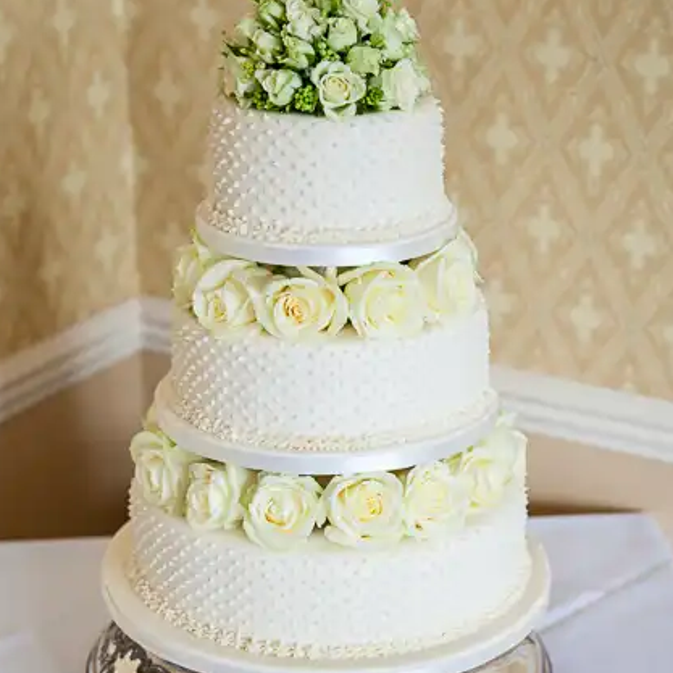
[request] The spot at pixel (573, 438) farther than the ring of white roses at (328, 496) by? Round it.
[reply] 0.6 m
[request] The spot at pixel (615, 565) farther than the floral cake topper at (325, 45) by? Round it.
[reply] 0.5 m
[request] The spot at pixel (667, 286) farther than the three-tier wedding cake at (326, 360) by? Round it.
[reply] 0.5 m
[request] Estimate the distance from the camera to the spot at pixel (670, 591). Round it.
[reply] 2.1 m
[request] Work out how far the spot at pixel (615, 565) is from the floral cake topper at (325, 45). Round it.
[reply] 0.7 m
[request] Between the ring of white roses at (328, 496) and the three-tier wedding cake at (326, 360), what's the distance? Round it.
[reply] 0.1 m
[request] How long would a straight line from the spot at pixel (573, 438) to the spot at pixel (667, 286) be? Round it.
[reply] 0.2 m
